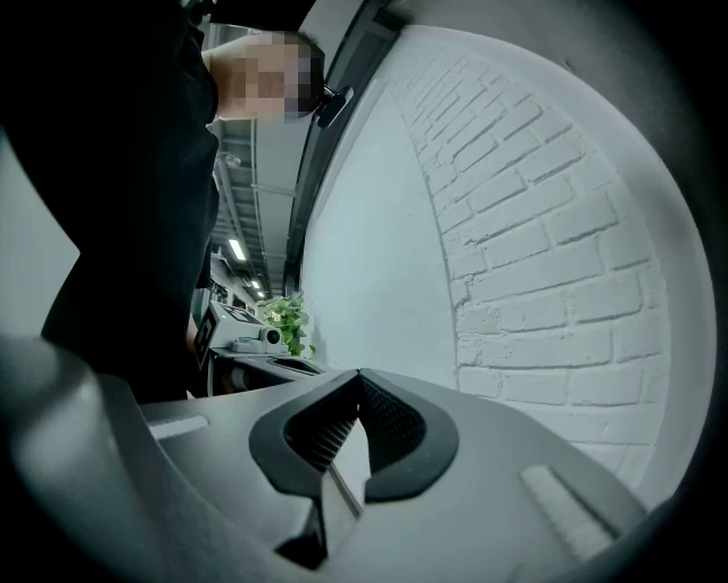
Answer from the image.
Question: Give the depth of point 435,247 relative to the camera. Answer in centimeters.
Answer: It's roughly 42.5 cm from the lens.

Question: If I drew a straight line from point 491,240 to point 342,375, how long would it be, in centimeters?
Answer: Estimated: 35.3 cm.

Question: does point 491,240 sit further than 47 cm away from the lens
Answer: nope

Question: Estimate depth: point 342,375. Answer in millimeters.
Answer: It's roughly 95 mm from the lens.

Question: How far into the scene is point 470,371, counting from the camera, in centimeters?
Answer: Point 470,371 sits about 30.9 cm away.

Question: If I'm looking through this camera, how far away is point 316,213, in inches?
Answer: 79.4 in or so.

